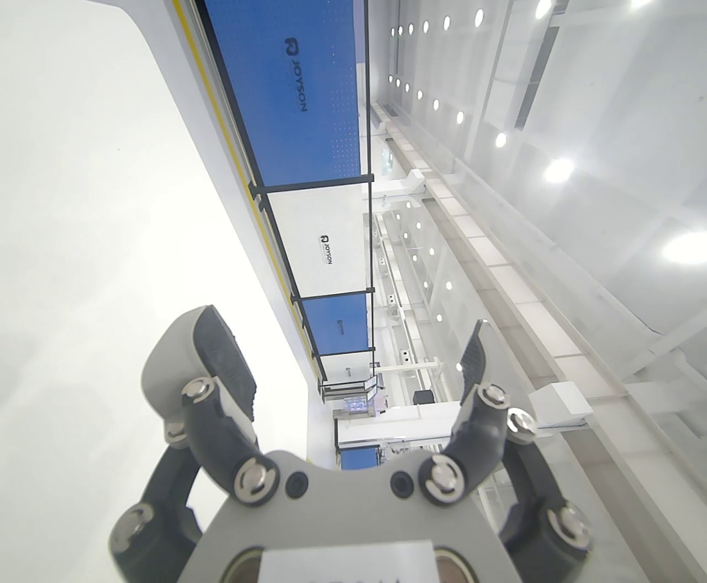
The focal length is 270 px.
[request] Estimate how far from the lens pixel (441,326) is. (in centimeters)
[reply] 641.3 cm
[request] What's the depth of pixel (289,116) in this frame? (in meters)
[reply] 1.787 m
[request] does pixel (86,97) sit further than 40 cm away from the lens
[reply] no
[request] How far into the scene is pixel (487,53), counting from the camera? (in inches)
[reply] 165.2 in
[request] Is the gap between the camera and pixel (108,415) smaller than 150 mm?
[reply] no
